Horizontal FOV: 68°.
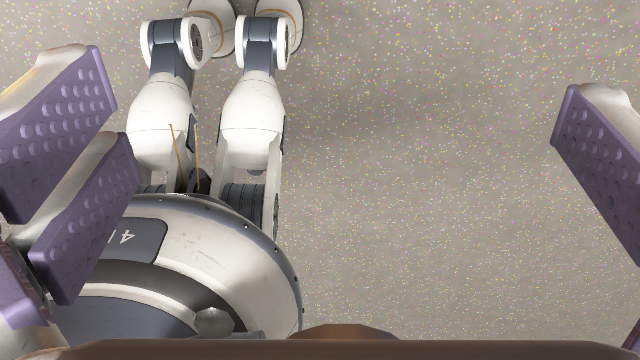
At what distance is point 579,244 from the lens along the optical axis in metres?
1.73

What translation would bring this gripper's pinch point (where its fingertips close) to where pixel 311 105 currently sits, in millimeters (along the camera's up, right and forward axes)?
(201, -30, 1254)

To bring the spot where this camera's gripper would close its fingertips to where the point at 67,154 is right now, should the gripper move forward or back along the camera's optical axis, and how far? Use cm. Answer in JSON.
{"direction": "back", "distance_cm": 2.5}

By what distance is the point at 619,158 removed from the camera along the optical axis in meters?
0.10

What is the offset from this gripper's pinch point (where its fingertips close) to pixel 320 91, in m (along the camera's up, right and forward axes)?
(0.237, -0.003, 1.225)

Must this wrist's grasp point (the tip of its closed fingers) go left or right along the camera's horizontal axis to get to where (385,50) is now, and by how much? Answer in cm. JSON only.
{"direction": "right", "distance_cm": 17.3}

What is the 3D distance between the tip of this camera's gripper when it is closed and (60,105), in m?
0.07

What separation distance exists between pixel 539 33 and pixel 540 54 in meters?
0.06

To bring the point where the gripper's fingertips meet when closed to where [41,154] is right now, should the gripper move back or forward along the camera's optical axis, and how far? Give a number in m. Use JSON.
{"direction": "back", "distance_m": 0.033}

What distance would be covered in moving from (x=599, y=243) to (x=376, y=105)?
3.369ft

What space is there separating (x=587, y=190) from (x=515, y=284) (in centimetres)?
194.1

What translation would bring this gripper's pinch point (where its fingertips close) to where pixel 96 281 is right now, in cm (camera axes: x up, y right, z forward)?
(-10.5, -19.8, 27.6)

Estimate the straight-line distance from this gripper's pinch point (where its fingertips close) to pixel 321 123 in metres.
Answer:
1.30

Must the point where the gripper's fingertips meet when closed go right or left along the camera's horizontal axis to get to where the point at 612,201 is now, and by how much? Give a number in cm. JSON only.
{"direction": "right", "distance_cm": 6.1}

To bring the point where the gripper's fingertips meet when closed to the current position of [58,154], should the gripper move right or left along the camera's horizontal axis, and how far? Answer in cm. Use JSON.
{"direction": "left", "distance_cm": 6.2}

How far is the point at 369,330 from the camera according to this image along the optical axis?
0.03 meters

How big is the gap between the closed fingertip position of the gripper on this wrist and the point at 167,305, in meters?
0.33

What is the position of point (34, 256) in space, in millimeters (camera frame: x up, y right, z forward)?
(-16, -60, 99)

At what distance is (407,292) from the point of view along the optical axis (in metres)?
1.91

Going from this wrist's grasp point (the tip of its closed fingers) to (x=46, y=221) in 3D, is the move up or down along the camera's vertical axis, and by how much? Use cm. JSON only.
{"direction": "down", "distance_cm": 2.7}
